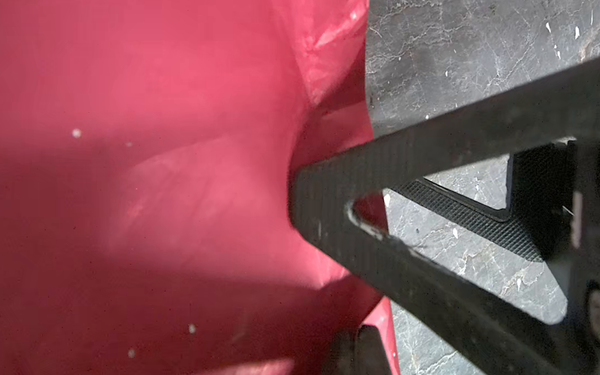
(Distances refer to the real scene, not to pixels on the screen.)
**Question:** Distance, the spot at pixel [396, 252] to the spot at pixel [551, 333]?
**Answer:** I'd say 3.2 centimetres.

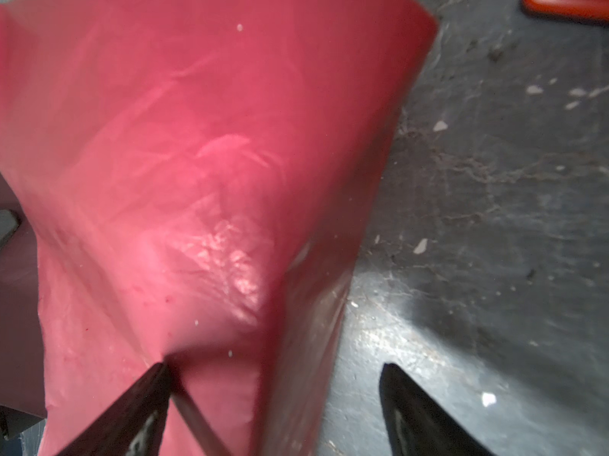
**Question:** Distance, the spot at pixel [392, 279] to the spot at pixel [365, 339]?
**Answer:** I'd say 3.3 centimetres.

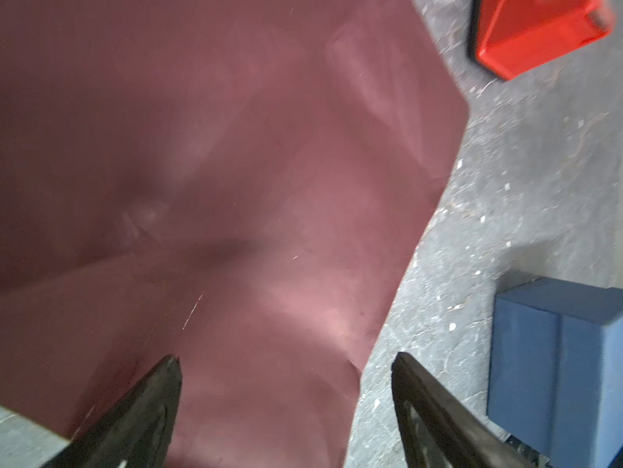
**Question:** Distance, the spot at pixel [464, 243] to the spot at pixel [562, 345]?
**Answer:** I'd say 11.0 centimetres.

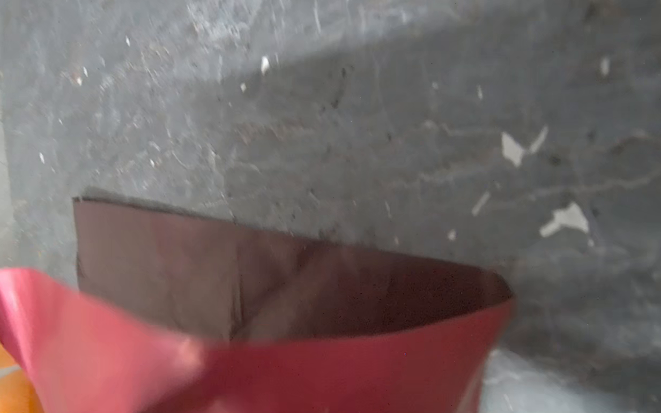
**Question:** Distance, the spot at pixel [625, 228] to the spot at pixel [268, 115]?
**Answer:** I'd say 13.6 centimetres.

